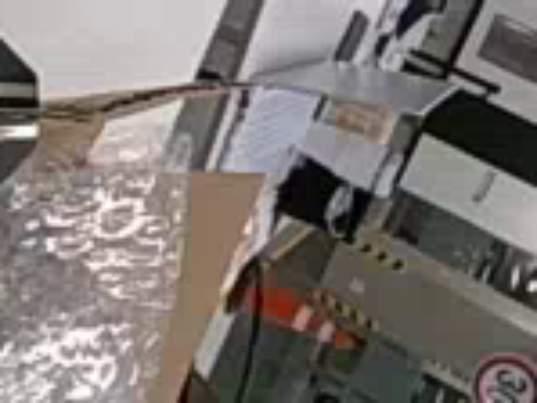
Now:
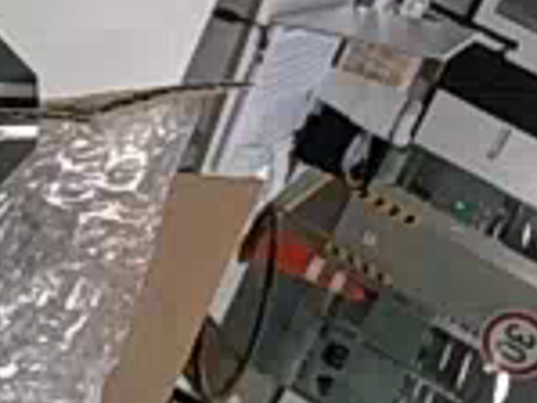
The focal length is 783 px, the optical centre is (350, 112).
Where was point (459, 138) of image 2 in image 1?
[444, 182]
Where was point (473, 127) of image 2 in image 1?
[459, 171]
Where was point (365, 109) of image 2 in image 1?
[347, 162]
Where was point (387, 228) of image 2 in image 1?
[375, 274]
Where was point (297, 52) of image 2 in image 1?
[277, 109]
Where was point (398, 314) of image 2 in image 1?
[388, 362]
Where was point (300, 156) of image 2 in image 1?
[284, 210]
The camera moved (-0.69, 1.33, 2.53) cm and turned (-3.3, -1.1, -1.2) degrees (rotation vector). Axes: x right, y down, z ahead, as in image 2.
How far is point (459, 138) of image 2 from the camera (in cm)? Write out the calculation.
In image 1: (444, 182)
Lens distortion: small
Corrected for the turn = (444, 182) rotated by (3.3, 1.1, 1.2) degrees = (458, 139)
Shift in x = 458 - 459 = -1 px, too small to triangulate
Depth by eye ~ 1082.9 cm
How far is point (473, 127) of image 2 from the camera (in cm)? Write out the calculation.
In image 1: (459, 171)
Lens distortion: small
Corrected for the turn = (459, 171) rotated by (3.3, 1.1, 1.2) degrees = (473, 128)
Shift in y = 128 - 127 = 1 px, too small to triangulate
Depth by eye ~ 1076.4 cm
